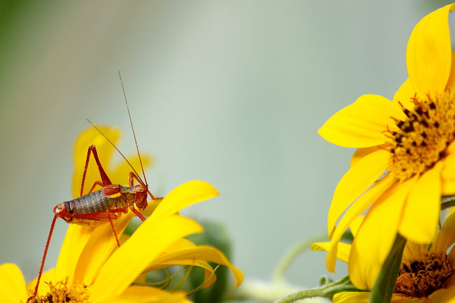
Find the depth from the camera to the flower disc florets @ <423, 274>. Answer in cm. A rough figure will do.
15 centimeters
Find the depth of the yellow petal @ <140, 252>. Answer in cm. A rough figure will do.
15 centimeters
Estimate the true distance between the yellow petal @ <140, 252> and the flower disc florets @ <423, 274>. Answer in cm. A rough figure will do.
6 centimeters
